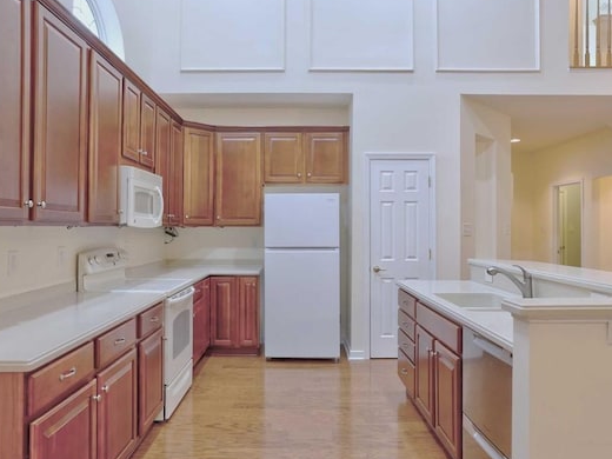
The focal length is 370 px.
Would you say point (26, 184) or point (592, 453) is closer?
point (592, 453)

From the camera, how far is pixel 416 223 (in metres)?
3.77

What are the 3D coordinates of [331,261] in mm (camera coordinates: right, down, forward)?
(260, 327, 3694)

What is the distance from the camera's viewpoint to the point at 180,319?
2865mm

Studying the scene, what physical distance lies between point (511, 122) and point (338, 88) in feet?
8.01

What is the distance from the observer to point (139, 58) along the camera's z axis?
152 inches

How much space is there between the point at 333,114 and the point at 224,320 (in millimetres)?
2640

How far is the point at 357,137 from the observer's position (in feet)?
12.5

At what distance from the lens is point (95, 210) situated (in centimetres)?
223

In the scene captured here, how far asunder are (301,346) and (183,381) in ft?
3.97

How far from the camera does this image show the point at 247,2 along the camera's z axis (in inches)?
153

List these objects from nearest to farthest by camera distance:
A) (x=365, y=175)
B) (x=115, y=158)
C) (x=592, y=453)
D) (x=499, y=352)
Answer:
(x=592, y=453)
(x=499, y=352)
(x=115, y=158)
(x=365, y=175)

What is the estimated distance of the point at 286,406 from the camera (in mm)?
2750

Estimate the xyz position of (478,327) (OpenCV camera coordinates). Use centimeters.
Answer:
(77, 44, 160)

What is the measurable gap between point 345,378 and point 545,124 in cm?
415

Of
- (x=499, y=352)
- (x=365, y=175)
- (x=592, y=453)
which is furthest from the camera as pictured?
(x=365, y=175)

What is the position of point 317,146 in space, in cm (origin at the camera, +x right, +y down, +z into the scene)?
(13, -92, 409)

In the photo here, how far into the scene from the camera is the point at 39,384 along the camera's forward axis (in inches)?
51.4

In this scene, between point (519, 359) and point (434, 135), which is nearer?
point (519, 359)

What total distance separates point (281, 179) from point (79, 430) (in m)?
2.97

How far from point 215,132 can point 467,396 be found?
3500 mm

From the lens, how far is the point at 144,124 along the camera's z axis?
2.98 meters

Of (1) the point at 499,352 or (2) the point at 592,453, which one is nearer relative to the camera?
(2) the point at 592,453
